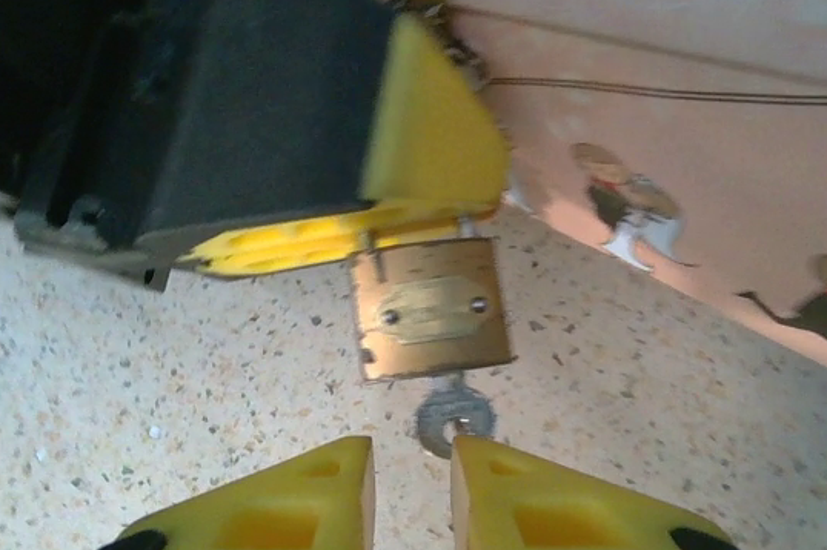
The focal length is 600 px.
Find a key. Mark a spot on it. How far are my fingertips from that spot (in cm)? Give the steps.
Where the fingertips would meet: pixel (412, 467), depth ≈ 9.3 cm
Key: pixel (449, 414), depth ≈ 12.0 cm
Forward = object depth - fingertip depth = 12.0 - 9.3 = 2.7 cm
Right of the fingertips ≈ 0.8 cm
Down from the fingertips ≈ -0.1 cm
Distance = sqrt(forward^2 + right^2 + down^2) = sqrt(2.7^2 + 0.8^2 + (-0.1)^2) = 2.8 cm
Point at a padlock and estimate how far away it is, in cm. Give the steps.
Pixel: (428, 308)
Edge pixels: (360, 353), (505, 329)
Size in pixels = sqrt((505 - 360)^2 + (353 - 329)^2) = 147 px
Real size ≈ 2.9 cm
Distance from the camera = focal length * real size / size in pixels = 600 * 2.9 / 147 = 11.8 cm
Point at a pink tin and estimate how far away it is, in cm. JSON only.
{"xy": [709, 39], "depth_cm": 8.4}
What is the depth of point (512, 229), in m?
0.201
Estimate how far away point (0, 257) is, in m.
0.251
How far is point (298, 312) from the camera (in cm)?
20.3
